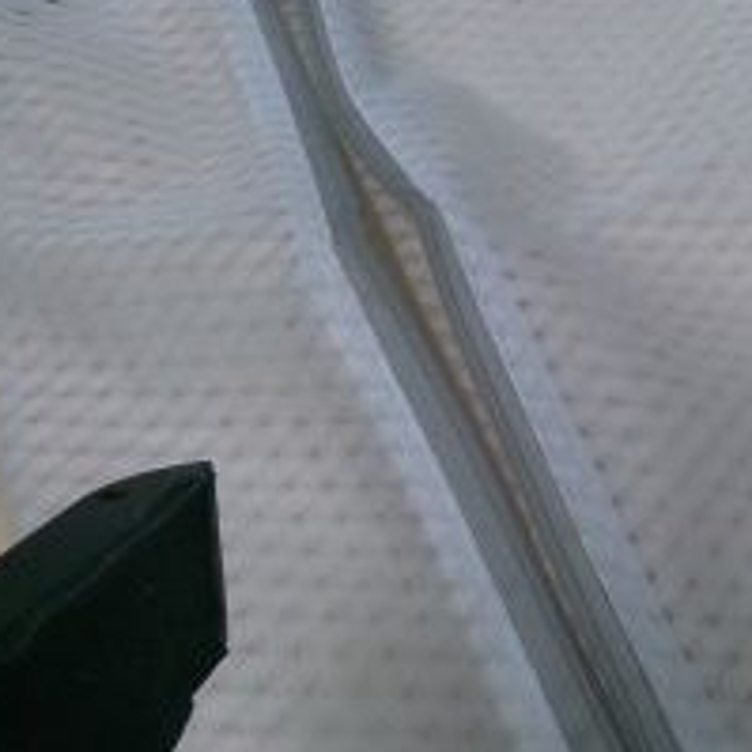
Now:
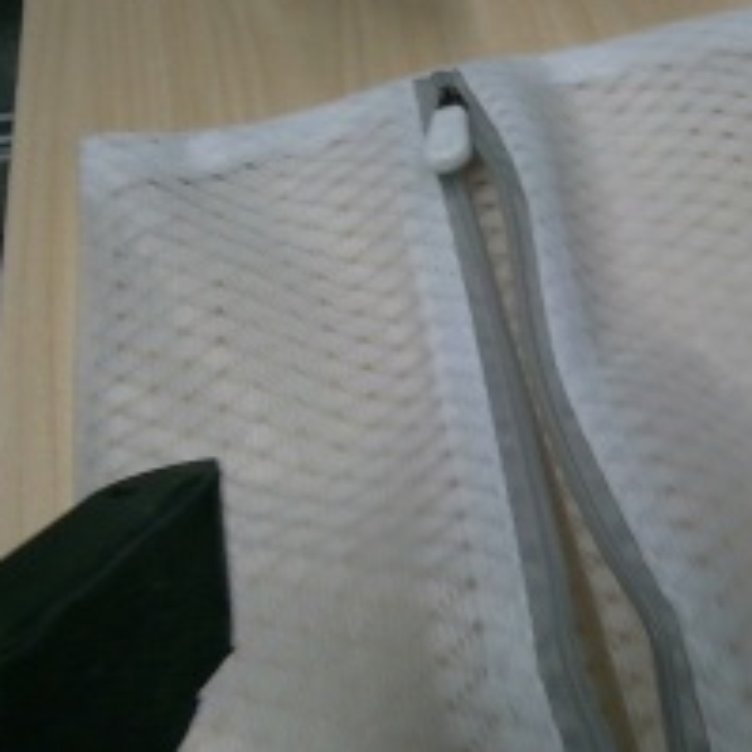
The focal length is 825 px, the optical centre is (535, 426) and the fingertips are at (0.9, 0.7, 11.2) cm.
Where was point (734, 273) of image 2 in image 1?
[494, 27]
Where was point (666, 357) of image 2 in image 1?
[443, 85]
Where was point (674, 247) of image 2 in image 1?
[444, 14]
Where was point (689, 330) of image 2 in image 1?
[459, 69]
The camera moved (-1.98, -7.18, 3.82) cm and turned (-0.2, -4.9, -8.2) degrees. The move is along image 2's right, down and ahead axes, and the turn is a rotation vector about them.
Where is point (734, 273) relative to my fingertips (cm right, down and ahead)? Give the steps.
Match in image 1: (494, 27)
Lens distortion: small
Corrected for the turn = (494, 27) rotated by (0.2, 4.9, 8.2) degrees = (622, 26)
Parallax in y = 26 - 273 = -247 px
Pixels from centre = 26 - 426 = -400 px
Depth = (focal length × move down - pixels from centre × move ahead) / parallax = (825 × (-7.18) - (-400) × 3.82) / (-247) = (-5923.5 - (-1528)) / (-247) = -4395.5 / (-247) = 17.8 cm
Right of the camera = (x - centre x) × depth / focal length = (734 - 535) × 17.8 / 825 = 4.3 cm
Down from the camera = (y - centre y) × depth / focal length = (273 - 426) × 17.8 / 825 = -3.3 cm
Offset = (right, down, depth) - fingertips = (4.3, -3.3, 17.8) - (0.9, 0.7, 11.2) = (3.4, -4.0, 6.6) cm
Between the fingers? no
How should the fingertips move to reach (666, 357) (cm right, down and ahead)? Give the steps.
Match in image 1: (443, 85)
Lens distortion: small
Corrected for the turn = (443, 85) rotated by (0.2, 4.9, 8.2) degrees = (563, 78)
Parallax in y = 78 - 357 = -279 px
Pixels from centre = 78 - 426 = -348 px
Depth = (focal length × move down - pixels from centre × move ahead) / parallax = (825 × (-7.18) - (-348) × 3.82) / (-279) = (-5923.5 - (-1329.36)) / (-279) = -4594.14 / (-279) = 16.5 cm
Right of the camera = (x - centre x) × depth / focal length = (666 - 535) × 16.5 / 825 = 2.6 cm
Down from the camera = (y - centre y) × depth / focal length = (357 - 426) × 16.5 / 825 = -1.4 cm
Offset = (right, down, depth) - fingertips = (2.6, -1.4, 16.5) - (0.9, 0.7, 11.2) = (1.7, -2.1, 5.3) cm
Between the fingers? no
